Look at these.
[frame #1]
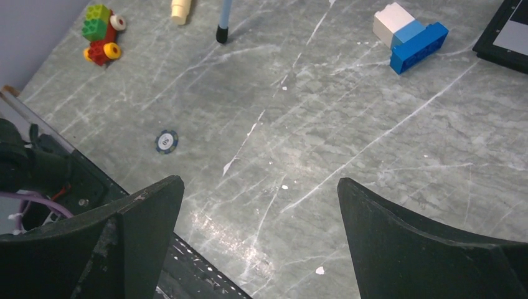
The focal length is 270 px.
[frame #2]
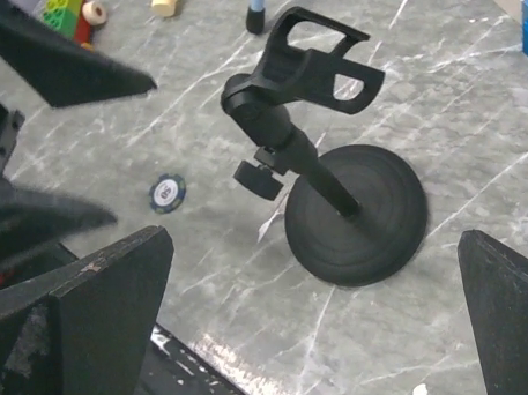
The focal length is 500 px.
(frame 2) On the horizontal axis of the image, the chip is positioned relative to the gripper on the left.
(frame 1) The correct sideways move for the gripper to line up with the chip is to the left.
